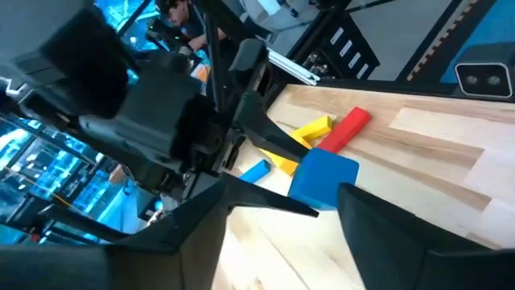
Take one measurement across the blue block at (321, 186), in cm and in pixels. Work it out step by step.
Physical span: about 3.5 cm
Opposite edges: (314, 208), (333, 154)
Apparent span = sqrt((333 - 314)^2 + (208 - 154)^2) = 57 px
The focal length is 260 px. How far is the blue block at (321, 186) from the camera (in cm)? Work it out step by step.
Depth = focal length * physical span / apparent span = 260 * 3.5 / 57 = 16.0 cm
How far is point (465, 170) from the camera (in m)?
0.245
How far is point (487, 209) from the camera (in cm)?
21.7
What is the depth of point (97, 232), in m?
2.699
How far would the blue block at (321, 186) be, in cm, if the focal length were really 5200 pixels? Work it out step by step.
Depth = focal length * physical span / apparent span = 5200 * 3.5 / 57 = 319.3 cm
